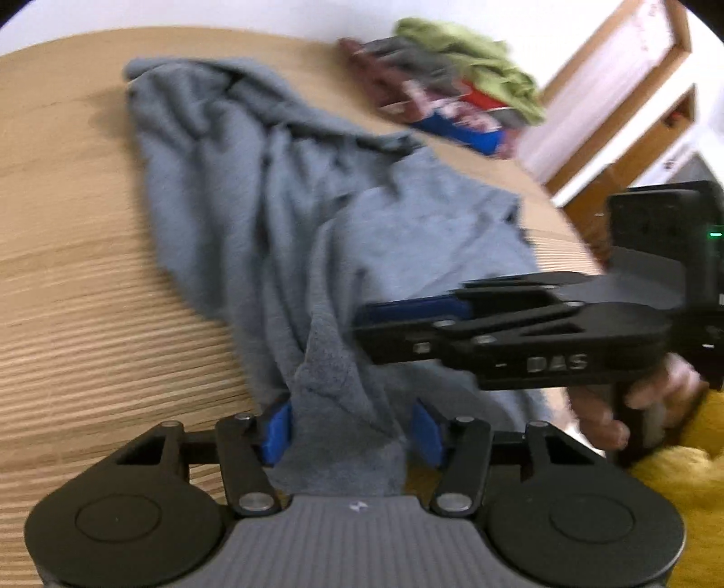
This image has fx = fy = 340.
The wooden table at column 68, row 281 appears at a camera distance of 7.3 inches.
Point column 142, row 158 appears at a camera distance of 10.6 inches.
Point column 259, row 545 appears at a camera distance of 1.8 inches.
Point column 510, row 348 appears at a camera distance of 4.6 inches.
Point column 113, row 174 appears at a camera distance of 9.7 inches.
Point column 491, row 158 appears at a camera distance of 27.1 inches.
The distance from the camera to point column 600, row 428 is 5.3 inches.
